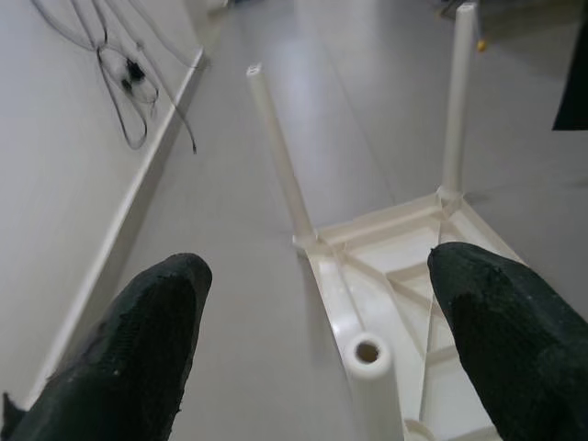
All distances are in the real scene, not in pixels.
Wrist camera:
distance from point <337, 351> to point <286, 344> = 9.8 centimeters
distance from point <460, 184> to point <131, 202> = 85.7 centimeters
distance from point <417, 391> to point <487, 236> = 35.3 centimeters
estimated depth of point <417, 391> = 55.6 centimeters
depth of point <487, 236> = 74.3 centimeters
